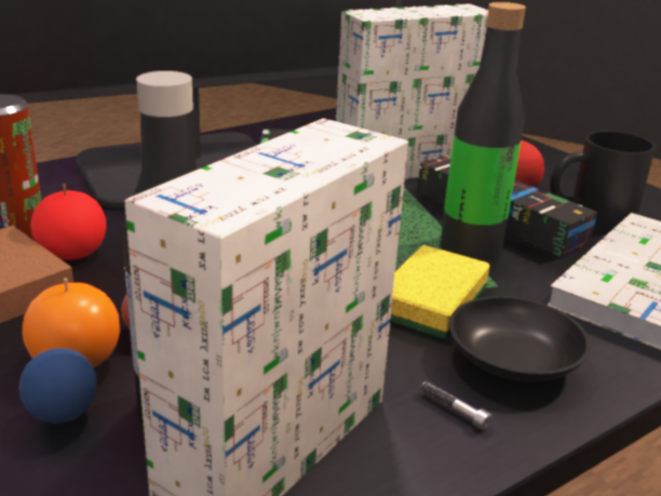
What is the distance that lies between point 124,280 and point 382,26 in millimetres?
378

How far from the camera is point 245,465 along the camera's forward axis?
0.414 metres

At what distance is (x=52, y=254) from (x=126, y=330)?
0.355 feet

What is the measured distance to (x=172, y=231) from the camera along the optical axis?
353mm

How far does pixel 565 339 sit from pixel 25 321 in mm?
405

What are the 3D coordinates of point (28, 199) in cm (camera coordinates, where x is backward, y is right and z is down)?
(-71.0, -28.3, -4.6)

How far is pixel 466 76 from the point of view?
2.897 ft

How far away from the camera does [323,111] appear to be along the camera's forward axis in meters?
1.129

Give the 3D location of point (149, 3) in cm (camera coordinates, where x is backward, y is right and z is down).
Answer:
(-80.2, -19.0, -25.7)

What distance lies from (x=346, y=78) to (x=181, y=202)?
0.531m

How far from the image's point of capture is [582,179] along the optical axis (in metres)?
0.818

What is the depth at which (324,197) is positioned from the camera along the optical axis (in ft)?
1.301

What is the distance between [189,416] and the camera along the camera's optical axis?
0.399 m

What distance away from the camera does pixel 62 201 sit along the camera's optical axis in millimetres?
675

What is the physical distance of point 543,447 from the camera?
0.514 meters

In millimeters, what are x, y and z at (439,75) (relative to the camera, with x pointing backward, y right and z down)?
(-867, 121, -193)
